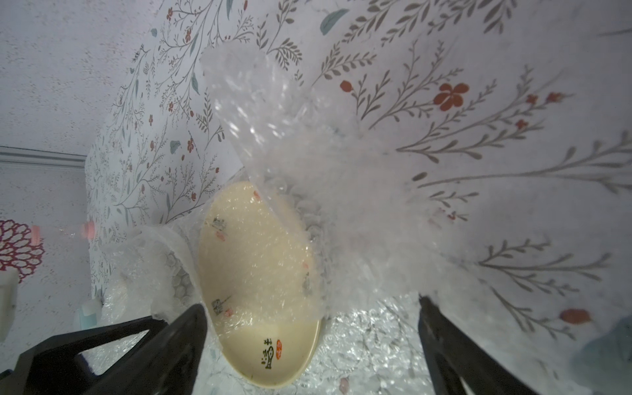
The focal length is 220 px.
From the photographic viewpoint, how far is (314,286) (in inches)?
6.38

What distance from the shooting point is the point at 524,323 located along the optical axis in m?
0.098

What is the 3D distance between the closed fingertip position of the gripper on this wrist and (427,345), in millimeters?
47

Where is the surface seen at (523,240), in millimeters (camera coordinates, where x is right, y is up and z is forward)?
(94, -20, 99)

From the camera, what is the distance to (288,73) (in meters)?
0.183

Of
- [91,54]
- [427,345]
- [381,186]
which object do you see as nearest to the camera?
[427,345]

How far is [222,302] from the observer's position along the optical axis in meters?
0.218

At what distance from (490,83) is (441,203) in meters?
0.058

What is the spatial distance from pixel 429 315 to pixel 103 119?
742 mm

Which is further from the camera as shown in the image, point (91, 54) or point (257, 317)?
point (91, 54)

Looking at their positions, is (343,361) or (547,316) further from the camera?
(343,361)

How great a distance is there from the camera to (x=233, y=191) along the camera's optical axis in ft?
0.688

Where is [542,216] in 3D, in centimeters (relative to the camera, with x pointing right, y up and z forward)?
(9.9, -0.9, 9.5)

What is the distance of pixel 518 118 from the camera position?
0.100 m

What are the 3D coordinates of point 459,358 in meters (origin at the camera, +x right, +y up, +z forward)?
(0.047, -0.050, 0.071)

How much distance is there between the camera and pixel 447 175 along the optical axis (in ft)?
0.382

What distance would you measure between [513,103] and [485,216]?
5.0 centimetres

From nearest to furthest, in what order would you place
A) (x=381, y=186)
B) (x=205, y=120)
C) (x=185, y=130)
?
1. (x=381, y=186)
2. (x=205, y=120)
3. (x=185, y=130)

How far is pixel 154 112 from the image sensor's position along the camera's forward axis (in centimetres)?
34.9

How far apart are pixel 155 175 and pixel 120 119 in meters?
0.218

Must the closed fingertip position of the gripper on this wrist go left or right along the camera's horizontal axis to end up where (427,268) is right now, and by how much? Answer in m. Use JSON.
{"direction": "right", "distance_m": 0.062}

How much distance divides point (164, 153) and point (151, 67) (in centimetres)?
14.6

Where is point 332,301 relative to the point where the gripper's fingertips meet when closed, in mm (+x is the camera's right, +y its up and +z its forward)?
(13, -20, 60)

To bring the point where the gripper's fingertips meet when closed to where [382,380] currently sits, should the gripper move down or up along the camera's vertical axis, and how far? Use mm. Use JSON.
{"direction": "down", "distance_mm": 57}

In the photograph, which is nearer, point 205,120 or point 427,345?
point 427,345

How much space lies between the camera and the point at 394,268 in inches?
5.19
